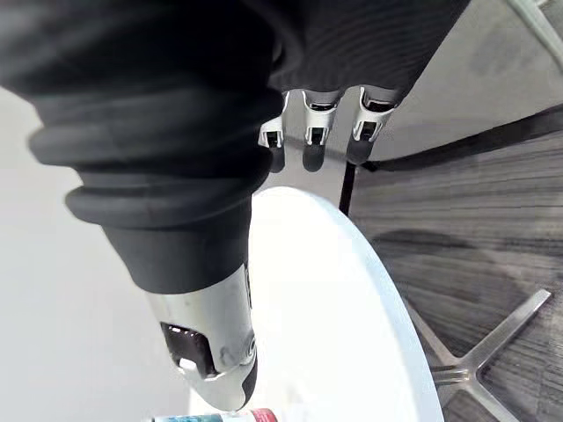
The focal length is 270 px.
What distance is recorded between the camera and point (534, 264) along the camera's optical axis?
499mm

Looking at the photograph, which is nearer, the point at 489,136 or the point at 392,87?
the point at 392,87

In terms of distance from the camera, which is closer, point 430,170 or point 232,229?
point 232,229

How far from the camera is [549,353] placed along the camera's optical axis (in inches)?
17.72

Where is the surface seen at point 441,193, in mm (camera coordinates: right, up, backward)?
(436, 68, -691)

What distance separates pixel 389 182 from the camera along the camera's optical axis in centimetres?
84.0

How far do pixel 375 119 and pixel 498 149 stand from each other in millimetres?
646

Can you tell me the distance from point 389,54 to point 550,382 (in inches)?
26.15

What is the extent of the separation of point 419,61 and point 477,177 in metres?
0.70

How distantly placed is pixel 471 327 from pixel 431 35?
679 millimetres

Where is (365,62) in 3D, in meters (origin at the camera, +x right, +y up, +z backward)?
(0.027, 0.046, -0.078)

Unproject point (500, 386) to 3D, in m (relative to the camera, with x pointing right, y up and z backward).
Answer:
(0.432, -0.319, -0.495)

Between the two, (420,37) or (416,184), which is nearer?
(420,37)

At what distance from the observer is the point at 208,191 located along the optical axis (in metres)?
0.05

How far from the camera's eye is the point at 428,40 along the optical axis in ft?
0.24

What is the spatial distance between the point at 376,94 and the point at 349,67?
0.140 ft

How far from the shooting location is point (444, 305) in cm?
62.4

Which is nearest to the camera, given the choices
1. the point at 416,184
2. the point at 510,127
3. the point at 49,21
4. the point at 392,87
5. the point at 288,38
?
the point at 49,21

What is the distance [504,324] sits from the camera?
1.655 ft

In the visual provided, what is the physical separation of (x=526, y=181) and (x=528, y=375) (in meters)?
0.38

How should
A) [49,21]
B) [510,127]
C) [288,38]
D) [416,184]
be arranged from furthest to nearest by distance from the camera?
[416,184] > [510,127] > [288,38] > [49,21]

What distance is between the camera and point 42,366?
1.847 ft

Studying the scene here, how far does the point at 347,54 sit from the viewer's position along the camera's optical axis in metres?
0.07
